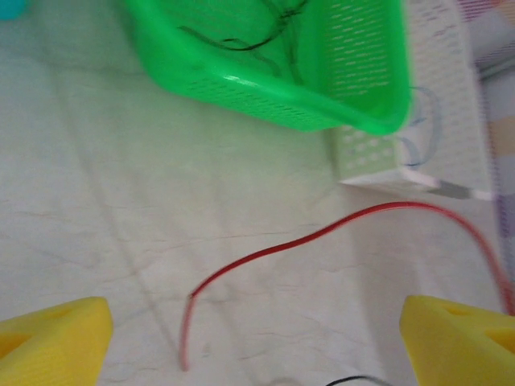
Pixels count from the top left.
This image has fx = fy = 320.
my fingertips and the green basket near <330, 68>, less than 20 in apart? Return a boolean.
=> true
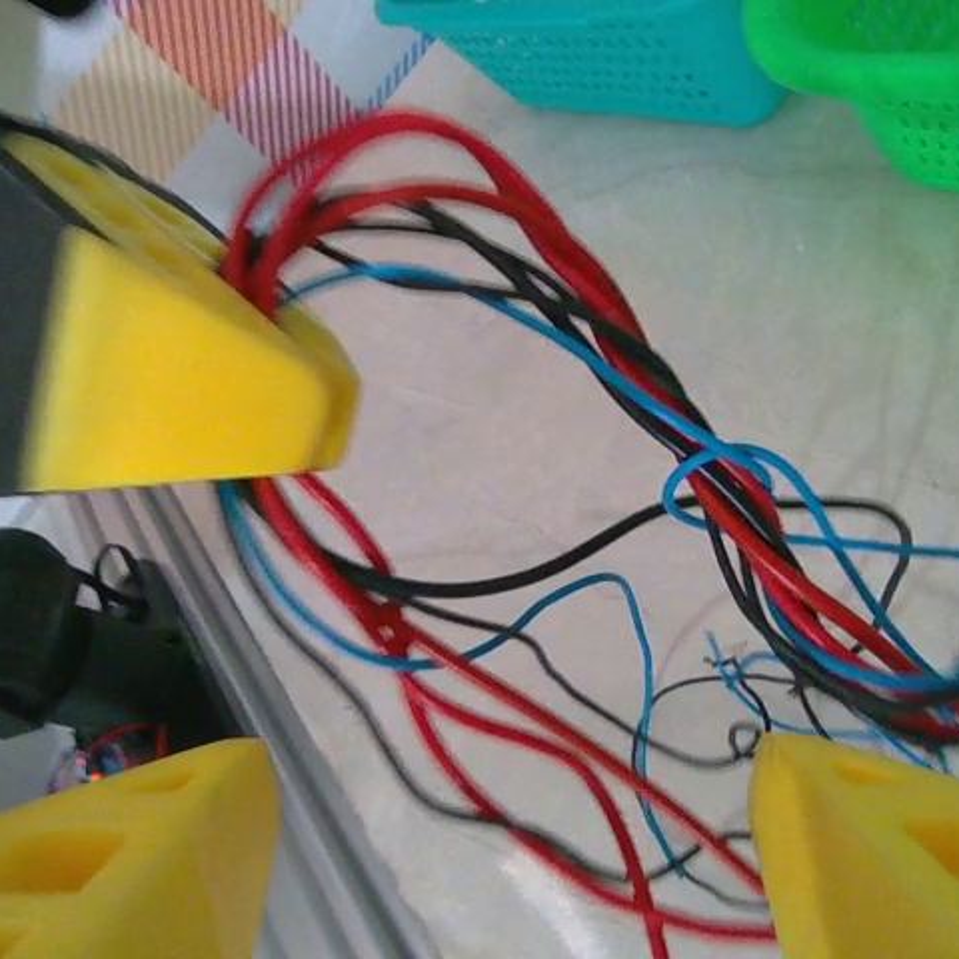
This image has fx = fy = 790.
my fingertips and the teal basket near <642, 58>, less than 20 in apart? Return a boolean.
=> true
